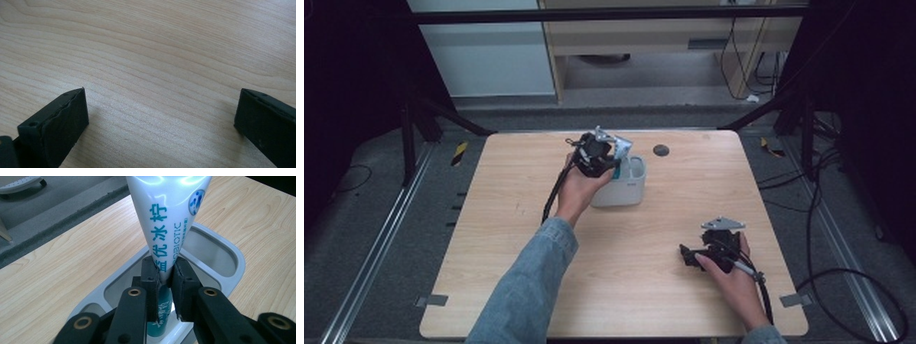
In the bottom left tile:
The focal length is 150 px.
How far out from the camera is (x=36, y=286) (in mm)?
249

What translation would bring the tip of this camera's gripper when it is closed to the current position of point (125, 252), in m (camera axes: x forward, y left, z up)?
(0.161, 0.050, 0.022)

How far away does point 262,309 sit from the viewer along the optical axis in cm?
21.1

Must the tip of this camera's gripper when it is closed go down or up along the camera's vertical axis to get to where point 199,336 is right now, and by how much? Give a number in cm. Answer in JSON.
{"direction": "down", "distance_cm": 2.9}

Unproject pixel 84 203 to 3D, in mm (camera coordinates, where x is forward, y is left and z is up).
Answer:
(1305, 554, 488)

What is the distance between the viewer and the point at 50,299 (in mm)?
236

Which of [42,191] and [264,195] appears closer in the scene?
[264,195]

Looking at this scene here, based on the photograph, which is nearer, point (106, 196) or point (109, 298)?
point (109, 298)

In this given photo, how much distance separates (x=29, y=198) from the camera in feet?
4.52

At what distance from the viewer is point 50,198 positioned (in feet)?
4.47

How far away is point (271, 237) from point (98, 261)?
316 mm

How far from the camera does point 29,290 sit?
245mm

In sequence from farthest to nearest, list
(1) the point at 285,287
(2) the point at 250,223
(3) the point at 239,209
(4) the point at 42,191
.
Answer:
(4) the point at 42,191 > (3) the point at 239,209 > (2) the point at 250,223 > (1) the point at 285,287

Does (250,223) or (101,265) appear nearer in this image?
(101,265)

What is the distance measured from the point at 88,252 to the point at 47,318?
4.80 inches

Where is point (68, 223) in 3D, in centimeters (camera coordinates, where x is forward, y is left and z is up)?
(119.2, 63.3, 28.5)

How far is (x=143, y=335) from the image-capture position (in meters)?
0.05

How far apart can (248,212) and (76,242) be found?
1.149ft

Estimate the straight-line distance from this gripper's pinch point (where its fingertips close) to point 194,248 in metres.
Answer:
0.07

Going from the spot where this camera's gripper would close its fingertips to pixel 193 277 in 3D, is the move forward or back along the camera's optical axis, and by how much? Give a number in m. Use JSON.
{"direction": "back", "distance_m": 0.035}

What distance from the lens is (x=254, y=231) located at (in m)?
0.28

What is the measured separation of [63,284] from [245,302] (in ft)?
0.93

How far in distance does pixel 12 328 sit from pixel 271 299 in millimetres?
375

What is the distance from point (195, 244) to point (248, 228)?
193 mm

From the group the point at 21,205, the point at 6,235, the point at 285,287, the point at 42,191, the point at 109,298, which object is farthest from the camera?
the point at 42,191

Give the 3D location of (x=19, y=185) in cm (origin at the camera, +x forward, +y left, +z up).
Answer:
(130.2, 110.9, 64.4)

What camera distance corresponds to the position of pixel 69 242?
29.3 cm
